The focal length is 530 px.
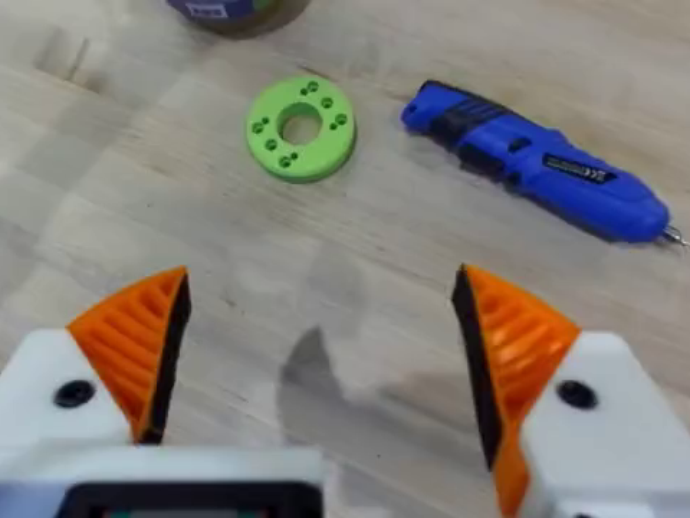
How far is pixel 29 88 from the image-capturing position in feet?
1.533

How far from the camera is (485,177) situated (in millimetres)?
432

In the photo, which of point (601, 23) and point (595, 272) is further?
point (601, 23)

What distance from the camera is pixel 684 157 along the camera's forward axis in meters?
0.429

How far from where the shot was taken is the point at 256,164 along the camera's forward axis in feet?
1.454

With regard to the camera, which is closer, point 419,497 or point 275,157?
point 419,497

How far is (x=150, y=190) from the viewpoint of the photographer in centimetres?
44.3

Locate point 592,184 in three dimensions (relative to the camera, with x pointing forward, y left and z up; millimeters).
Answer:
(379, -173, 52)

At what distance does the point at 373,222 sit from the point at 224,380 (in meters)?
0.173

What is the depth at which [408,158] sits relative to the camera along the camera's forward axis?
1.438ft

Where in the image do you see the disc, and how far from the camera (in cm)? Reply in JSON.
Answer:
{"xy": [299, 128], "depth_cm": 44.5}

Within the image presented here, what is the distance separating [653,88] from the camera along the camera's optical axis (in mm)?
441

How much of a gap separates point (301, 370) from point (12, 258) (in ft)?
0.880

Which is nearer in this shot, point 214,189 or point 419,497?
point 419,497

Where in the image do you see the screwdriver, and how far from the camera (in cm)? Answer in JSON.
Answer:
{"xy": [541, 158], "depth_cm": 38.7}

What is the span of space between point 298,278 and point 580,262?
0.716ft

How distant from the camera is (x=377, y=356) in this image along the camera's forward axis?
40.9 cm

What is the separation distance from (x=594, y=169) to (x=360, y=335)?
20.7cm

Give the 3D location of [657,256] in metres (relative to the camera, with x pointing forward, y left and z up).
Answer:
(0.415, -0.236, 0.002)
